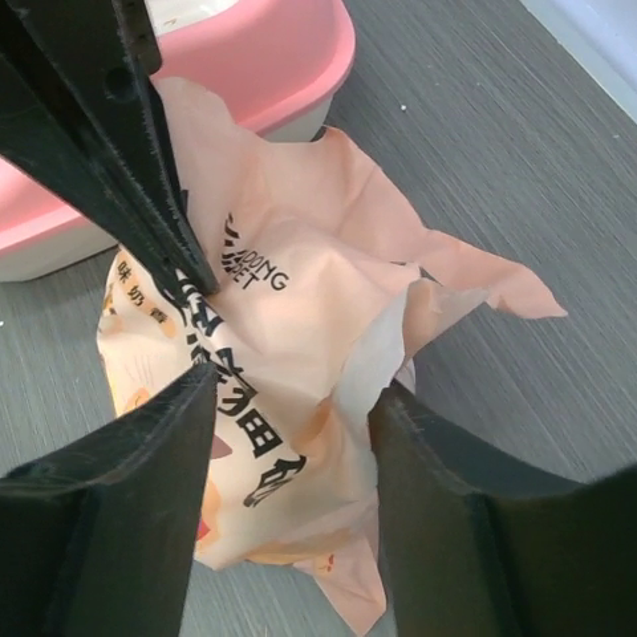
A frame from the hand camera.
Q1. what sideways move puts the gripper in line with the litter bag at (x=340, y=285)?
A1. Right by 1.6 centimetres

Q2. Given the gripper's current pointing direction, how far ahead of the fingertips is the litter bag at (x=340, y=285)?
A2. About 3.1 centimetres

